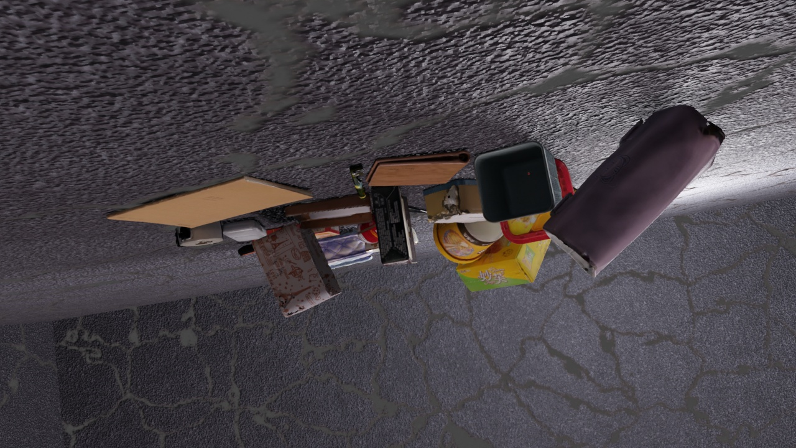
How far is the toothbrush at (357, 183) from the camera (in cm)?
75.8
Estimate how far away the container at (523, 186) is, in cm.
75.1
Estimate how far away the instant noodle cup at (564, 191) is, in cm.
86.6
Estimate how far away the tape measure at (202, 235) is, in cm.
87.8
